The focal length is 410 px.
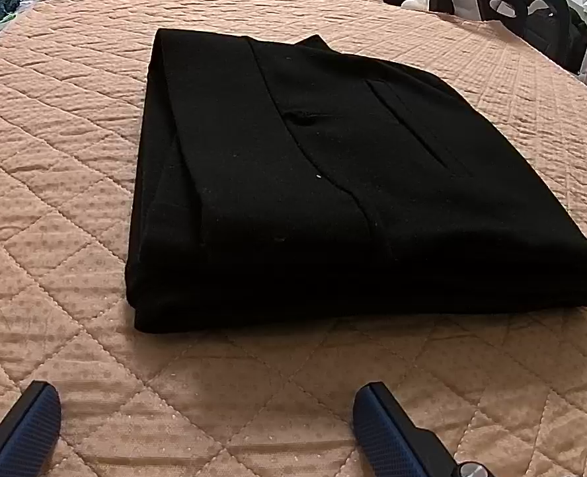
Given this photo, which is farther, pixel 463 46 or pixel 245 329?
pixel 463 46

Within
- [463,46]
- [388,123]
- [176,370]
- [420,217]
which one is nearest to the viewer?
[176,370]

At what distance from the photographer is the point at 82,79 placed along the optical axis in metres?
0.25

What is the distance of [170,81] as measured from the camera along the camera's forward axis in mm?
182

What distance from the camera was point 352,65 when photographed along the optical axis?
0.759 ft

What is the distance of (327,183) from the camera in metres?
0.14

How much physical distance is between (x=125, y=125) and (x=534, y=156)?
291mm

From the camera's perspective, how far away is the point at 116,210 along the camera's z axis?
6.26 inches

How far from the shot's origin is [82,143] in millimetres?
192

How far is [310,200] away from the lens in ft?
0.42

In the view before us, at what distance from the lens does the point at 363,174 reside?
0.15 meters

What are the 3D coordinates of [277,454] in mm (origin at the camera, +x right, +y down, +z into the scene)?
(-2, 59, 101)

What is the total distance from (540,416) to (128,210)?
186mm

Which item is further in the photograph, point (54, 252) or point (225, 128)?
point (225, 128)

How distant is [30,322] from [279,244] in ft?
0.29

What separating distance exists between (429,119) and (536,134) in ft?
0.60

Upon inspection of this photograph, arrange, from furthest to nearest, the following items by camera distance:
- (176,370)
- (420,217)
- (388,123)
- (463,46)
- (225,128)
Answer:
(463,46)
(388,123)
(225,128)
(420,217)
(176,370)

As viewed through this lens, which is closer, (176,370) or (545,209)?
(176,370)

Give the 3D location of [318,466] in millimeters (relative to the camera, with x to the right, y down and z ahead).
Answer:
(10, 63, 101)

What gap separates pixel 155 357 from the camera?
0.12 metres

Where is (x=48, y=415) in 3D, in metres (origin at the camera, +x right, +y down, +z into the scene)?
(-0.064, 0.048, 0.086)

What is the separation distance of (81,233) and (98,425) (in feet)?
0.27
